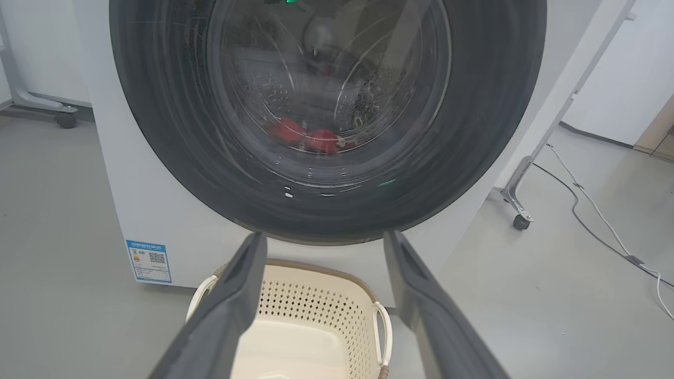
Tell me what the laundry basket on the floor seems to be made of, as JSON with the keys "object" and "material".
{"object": "laundry basket", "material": "plastic"}
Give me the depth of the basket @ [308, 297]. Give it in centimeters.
51.4 cm.
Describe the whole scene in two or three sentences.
A white front-loading machine with a large dark-rimmed round door stands on a grey floor, and something red is visible through the glass. A cream basket with holes in its sides sits in front of it, between two dark gripper fingers. Wheeled stand legs are visible on both sides, and cables lie on the floor at the right.
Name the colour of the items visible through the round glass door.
Red
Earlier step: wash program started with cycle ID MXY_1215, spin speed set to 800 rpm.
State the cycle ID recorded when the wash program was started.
MXY_1215
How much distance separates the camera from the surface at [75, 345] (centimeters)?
42.0 cm.
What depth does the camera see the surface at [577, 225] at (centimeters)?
122.8 cm.
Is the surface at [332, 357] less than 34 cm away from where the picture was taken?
No.
